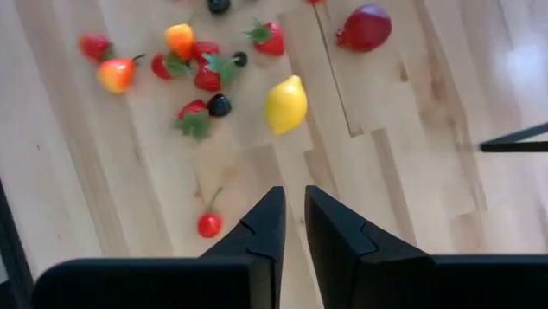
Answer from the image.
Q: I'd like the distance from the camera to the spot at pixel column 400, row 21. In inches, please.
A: about 12.8 inches
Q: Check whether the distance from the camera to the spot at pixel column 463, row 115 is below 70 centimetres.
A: yes
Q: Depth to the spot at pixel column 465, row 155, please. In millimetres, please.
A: about 335 millimetres
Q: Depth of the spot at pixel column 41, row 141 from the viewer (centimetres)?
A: about 28.3 centimetres
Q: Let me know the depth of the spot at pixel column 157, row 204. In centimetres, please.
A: about 29.5 centimetres
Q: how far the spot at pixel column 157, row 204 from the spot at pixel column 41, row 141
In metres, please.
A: about 0.132 metres
